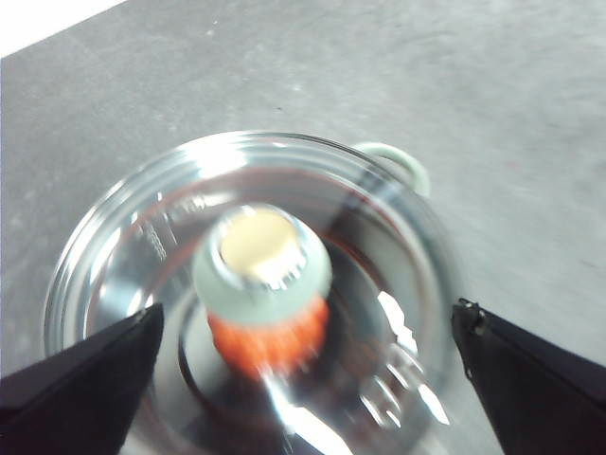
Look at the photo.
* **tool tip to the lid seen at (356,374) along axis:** 15 centimeters
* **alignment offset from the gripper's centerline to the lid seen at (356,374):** 4 centimeters to the right; 15 centimeters down
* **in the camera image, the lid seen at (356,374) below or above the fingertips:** below
